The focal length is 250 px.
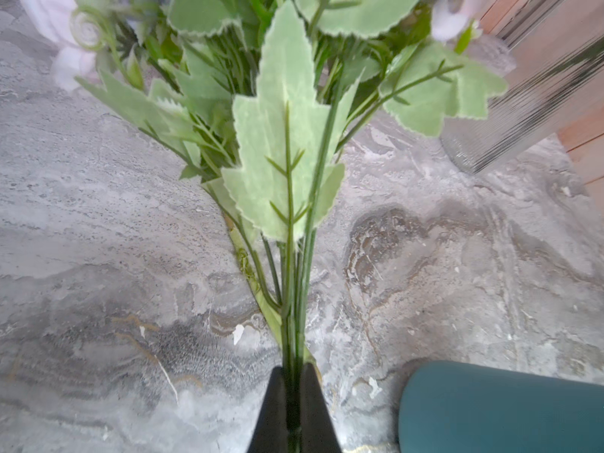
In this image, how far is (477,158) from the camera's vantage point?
32.9cm

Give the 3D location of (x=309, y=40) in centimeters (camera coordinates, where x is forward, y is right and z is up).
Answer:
(8.1, 0.2, 5.4)

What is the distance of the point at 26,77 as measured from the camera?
0.185 meters

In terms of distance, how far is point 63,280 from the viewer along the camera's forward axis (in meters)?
0.154

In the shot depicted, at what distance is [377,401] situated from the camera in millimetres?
203

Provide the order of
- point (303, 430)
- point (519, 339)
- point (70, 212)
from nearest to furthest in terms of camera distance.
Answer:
point (303, 430) → point (70, 212) → point (519, 339)

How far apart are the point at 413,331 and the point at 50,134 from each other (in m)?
0.330

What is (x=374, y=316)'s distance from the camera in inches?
8.92

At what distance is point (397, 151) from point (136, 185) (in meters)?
0.273

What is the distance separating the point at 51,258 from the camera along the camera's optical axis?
6.10 inches

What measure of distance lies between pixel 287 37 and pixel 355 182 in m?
0.204

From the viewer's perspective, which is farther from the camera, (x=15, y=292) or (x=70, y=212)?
(x=70, y=212)

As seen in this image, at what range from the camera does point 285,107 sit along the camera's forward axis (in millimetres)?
79

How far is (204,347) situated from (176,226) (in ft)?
0.278

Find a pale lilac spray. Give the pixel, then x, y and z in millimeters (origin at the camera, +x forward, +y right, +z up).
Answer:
(281,157), at (82, -7, 21)

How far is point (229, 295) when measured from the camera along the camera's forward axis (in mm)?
187

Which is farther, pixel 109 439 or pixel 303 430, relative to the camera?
pixel 109 439

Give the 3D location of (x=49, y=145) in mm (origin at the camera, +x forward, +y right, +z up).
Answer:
(175, -182, 54)
